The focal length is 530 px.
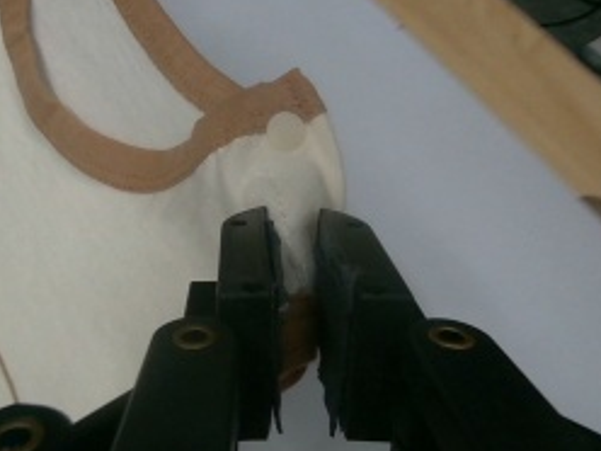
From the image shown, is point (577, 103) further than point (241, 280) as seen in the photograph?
Yes

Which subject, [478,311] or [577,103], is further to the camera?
[577,103]

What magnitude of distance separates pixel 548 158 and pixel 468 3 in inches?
4.58

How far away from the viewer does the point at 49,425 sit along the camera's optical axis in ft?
0.181

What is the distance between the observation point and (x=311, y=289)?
9.8 cm

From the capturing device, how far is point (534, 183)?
0.267m

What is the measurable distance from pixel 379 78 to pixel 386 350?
0.220m

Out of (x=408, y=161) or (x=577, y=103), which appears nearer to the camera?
(x=408, y=161)

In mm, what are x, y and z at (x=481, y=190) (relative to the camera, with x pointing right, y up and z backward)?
(84, 17, -259)

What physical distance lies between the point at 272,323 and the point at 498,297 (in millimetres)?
181

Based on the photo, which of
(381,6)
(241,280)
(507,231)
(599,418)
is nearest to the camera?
(241,280)

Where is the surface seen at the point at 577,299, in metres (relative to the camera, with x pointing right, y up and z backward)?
(0.120, -0.032, -0.244)

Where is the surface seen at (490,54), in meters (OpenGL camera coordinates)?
(0.113, 0.103, -0.332)

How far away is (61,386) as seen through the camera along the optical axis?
0.184 m

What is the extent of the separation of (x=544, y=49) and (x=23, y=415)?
1.183 ft

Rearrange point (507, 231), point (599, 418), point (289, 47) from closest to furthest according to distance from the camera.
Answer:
point (599, 418) < point (507, 231) < point (289, 47)

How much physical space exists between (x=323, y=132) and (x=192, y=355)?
0.068 meters

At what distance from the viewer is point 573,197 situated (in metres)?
0.270

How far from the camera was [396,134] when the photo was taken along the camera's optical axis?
10.36 inches

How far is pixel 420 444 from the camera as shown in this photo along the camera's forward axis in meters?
0.070

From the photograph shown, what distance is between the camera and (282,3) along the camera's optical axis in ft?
0.942

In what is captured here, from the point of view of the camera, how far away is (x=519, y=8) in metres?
1.304

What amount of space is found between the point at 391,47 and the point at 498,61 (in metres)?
0.082
